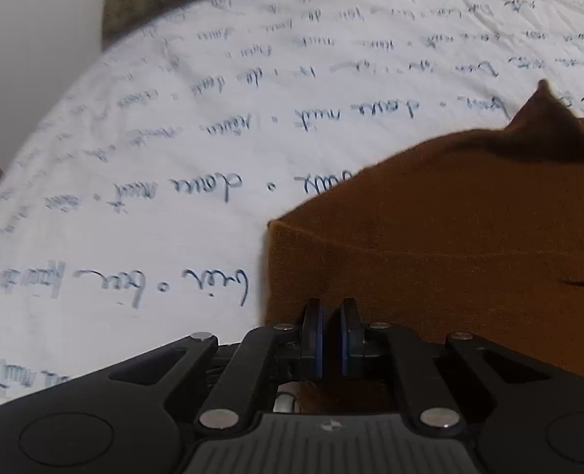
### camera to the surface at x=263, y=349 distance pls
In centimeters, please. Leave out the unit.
9.2

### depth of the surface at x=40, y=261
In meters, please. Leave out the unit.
0.214

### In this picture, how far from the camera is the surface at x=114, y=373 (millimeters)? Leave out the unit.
75

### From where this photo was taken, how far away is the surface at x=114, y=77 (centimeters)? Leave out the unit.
39.7

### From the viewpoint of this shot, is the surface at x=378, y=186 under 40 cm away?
yep

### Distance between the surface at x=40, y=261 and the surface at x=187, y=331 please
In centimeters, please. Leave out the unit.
12.7

